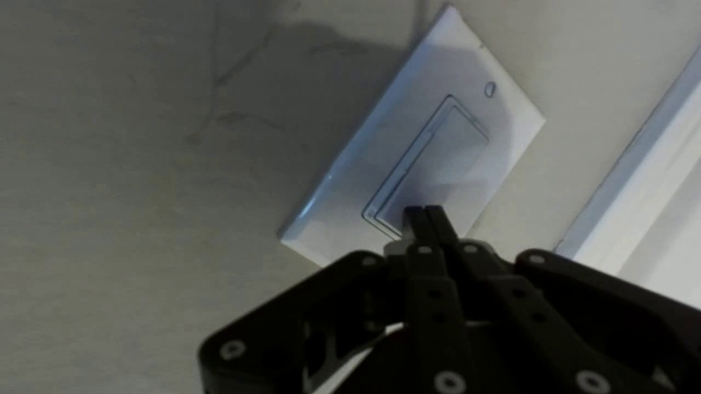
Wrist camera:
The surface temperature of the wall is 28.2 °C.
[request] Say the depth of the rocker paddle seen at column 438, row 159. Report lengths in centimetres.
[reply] ~18.7 centimeters
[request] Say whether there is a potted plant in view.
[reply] No, there isn't.
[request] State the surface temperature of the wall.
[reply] 28.2 °C
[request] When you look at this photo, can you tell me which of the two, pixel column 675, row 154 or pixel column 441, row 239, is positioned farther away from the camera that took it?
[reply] pixel column 675, row 154
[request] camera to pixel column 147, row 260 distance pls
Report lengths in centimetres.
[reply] ~15.7 centimeters
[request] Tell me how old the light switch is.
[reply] The photo doesn't show how old the light switch is.
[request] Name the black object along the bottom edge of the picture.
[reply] A robot gripper
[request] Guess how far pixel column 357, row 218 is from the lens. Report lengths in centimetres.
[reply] ~18.1 centimeters
